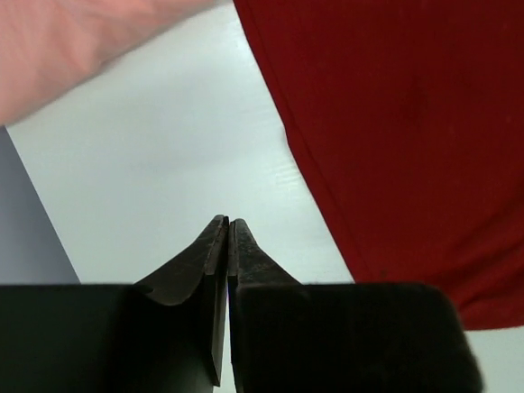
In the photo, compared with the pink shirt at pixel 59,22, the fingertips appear lower.
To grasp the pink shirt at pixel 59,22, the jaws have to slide left.
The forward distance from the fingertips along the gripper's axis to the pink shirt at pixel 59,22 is 5in.
